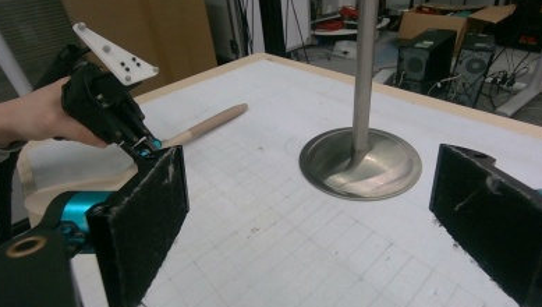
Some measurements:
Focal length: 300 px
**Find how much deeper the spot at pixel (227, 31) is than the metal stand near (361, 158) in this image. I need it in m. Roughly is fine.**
2.1 m.

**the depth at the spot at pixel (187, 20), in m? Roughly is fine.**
2.0 m.

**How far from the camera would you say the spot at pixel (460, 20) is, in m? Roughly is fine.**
2.1 m.

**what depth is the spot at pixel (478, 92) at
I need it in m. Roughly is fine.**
1.5 m.

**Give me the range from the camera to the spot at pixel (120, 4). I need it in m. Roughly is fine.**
1.8 m.

